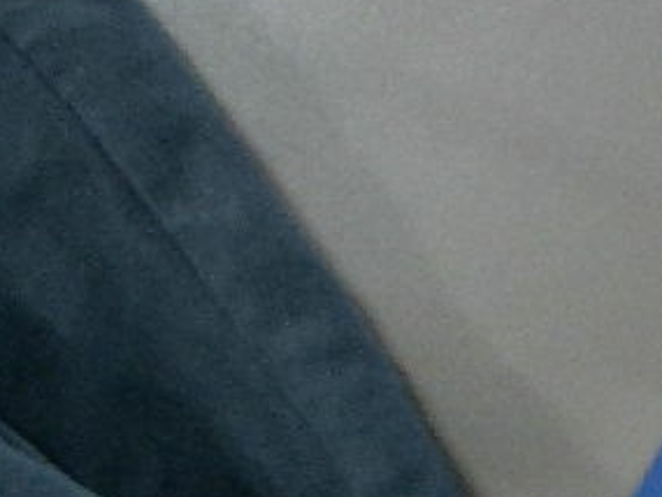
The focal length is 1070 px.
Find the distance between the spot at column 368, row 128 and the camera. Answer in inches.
6.5 in
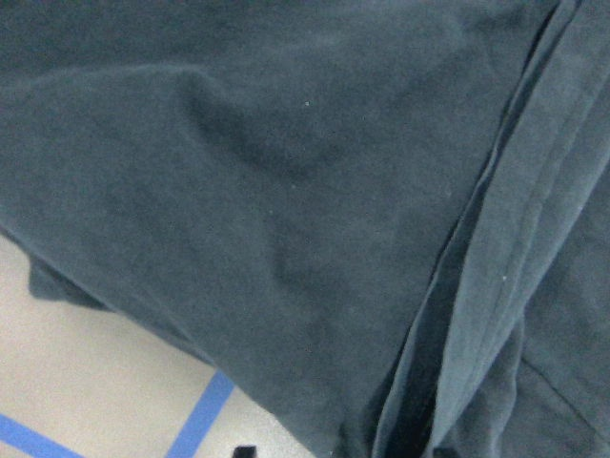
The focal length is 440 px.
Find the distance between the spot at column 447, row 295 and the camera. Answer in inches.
6.4 in
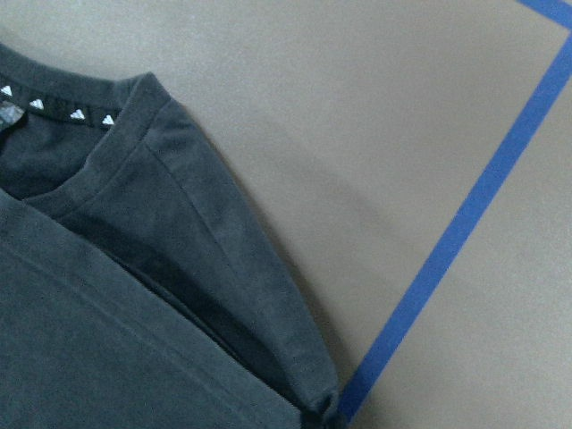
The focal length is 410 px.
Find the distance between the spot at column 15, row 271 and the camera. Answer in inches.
7.5 in
